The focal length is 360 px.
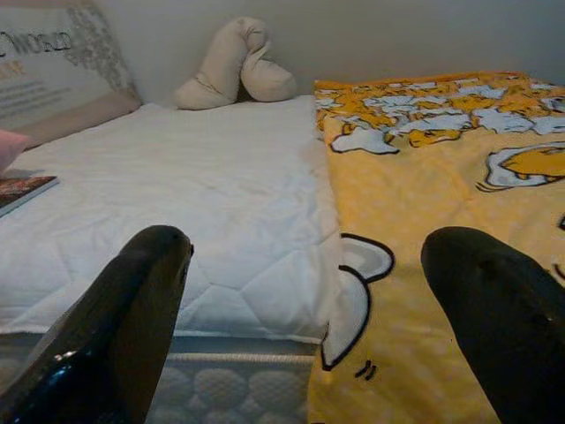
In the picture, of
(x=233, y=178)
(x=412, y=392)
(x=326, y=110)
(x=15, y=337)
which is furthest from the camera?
(x=326, y=110)

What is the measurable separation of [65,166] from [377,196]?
0.707 meters

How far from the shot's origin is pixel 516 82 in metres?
1.189

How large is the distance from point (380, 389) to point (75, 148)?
3.095 feet

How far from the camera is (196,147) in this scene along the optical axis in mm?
867

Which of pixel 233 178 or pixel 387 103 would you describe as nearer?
pixel 233 178

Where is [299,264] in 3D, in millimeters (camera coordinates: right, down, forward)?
(21, 64, 423)

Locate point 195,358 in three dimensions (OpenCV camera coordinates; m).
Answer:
(-0.097, 0.167, 0.409)

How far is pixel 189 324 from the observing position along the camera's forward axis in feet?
1.321

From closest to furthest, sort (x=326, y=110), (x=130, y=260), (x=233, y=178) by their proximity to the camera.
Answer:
(x=130, y=260)
(x=233, y=178)
(x=326, y=110)

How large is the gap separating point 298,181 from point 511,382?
1.795 feet

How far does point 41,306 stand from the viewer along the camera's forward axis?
427mm

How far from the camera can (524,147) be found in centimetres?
61.0

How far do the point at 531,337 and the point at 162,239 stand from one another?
78 mm

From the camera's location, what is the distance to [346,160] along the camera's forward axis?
0.544 m

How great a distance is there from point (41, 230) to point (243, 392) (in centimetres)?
36.7

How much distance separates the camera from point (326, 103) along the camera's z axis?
46.58 inches

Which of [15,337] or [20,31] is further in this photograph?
[20,31]

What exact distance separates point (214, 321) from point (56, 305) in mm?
190

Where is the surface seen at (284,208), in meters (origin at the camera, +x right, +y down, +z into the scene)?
(0.005, -0.001, 0.518)

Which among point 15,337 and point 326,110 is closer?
point 15,337

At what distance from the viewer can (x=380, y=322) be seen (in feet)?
1.141

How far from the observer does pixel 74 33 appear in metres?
1.311
